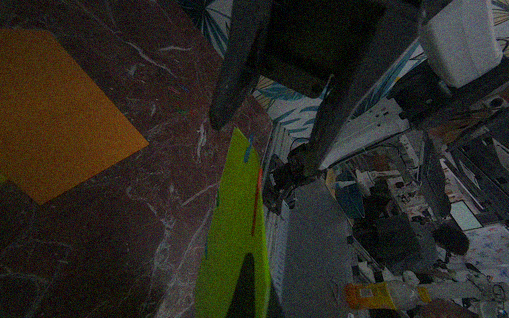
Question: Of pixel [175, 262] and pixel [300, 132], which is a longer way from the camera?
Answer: pixel [300, 132]

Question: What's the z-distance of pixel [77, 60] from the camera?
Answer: about 28.8 centimeters

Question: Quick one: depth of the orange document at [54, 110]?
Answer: about 24.0 centimeters

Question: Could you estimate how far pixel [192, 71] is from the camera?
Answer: about 49.1 centimeters

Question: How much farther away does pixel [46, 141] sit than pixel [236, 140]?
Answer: about 7.7 centimeters

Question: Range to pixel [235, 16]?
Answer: about 8.8 centimeters

